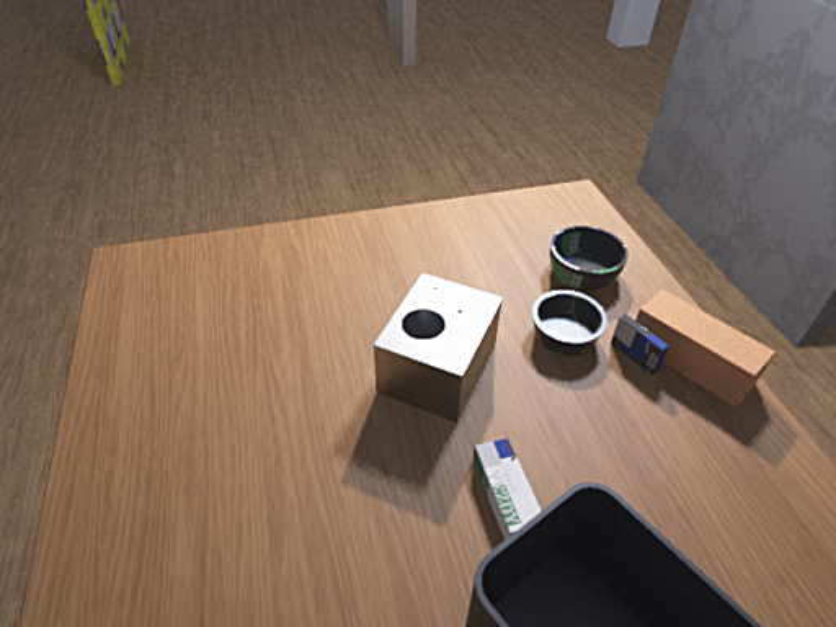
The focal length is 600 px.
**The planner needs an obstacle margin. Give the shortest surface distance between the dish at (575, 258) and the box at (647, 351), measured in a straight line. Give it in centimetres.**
6.6 centimetres.

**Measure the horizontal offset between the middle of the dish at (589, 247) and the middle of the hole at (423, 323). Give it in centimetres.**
24.4 centimetres.

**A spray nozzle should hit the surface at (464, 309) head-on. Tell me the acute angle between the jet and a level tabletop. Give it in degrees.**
89 deg.

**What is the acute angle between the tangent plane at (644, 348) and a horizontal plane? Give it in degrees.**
89 deg.

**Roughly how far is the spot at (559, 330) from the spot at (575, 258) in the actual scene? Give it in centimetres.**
12.9 centimetres.

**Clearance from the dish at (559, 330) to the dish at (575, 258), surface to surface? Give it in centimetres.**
2.9 centimetres.

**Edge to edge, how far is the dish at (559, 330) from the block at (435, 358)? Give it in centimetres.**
3.9 centimetres.

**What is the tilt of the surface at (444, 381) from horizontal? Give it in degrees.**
90 deg.

